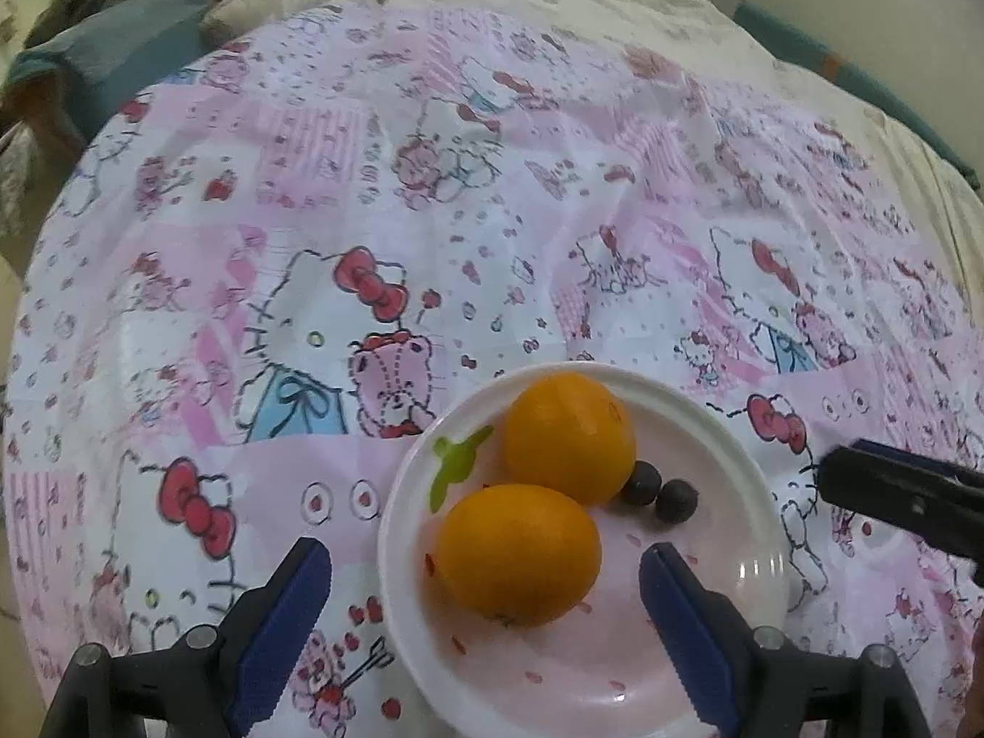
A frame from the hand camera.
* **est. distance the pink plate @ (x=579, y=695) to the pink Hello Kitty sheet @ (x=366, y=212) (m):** 0.32
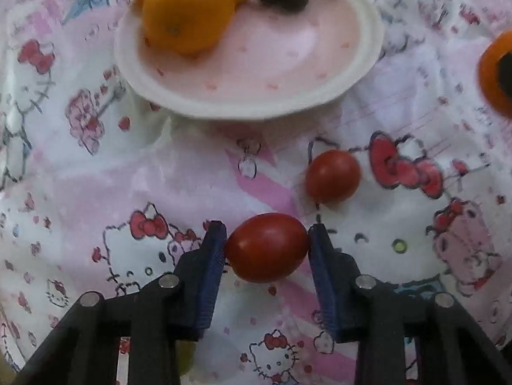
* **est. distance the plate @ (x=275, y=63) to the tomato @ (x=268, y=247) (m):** 0.13
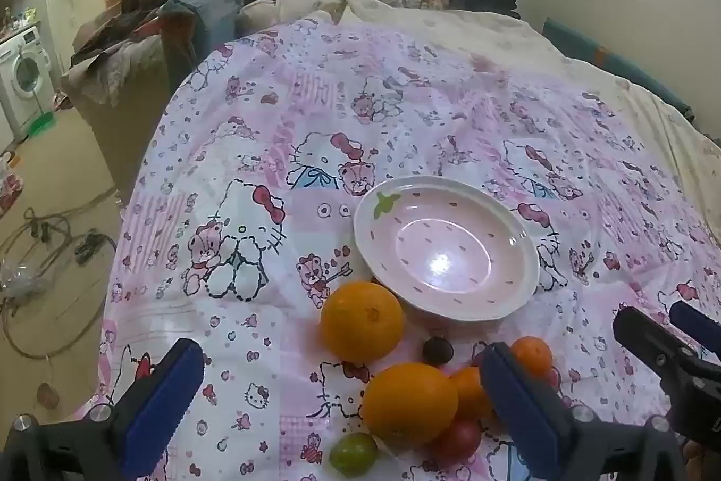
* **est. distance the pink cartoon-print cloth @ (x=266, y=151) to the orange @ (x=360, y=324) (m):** 0.26
